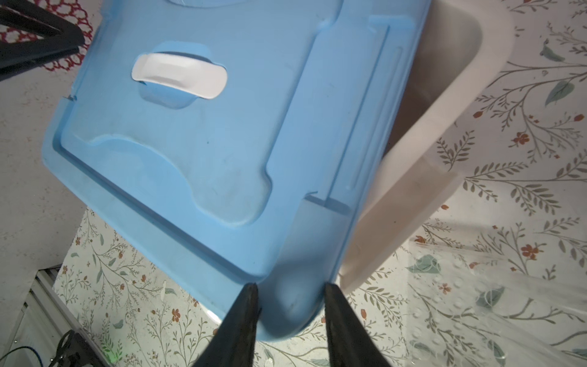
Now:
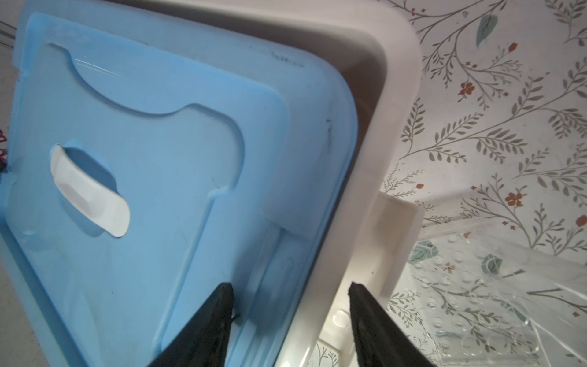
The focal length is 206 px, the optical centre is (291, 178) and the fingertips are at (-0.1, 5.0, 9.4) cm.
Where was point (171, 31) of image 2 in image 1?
out of view
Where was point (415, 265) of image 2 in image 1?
[414, 274]
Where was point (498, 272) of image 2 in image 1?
[491, 309]
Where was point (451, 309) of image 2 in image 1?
[433, 326]
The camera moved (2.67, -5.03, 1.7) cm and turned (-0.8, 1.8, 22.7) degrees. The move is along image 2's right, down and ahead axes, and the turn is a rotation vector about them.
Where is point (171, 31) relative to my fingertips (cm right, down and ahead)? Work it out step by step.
Same point in image 1: out of view, so can't triangulate
Depth ≈ 10.0 cm
Right of the camera ≈ -5.8 cm
Down from the camera ≈ -6.7 cm
Offset = (right, down, depth) - fingertips = (-5.8, -6.7, 10.0) - (-0.1, 5.0, 9.4) = (-5.7, -11.7, 0.6) cm
Between the fingers? no
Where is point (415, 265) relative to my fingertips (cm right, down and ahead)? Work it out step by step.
Same point in image 1: (414, 274)
Lens distortion: small
With the camera's turn undone = (414, 274) rotated by (0.8, -1.8, -22.7) degrees = (431, 217)
Shift in y = 217 - 265 = -48 px
Pixels from centre = 217 - 178 = 39 px
Depth = (focal length × move down - pixels from centre × move ahead) / shift = (206 × (-5.03) - 39 × 1.7) / (-48) = (-1036.18 - 66.3) / (-48) = -1102.48 / (-48) = 23.0 cm
Right of the camera ≈ 13.8 cm
Down from the camera ≈ 9.1 cm
Offset = (right, down, depth) - fingertips = (13.8, 9.1, 23.0) - (-0.1, 5.0, 9.4) = (13.9, 4.1, 13.6) cm
Between the fingers? no
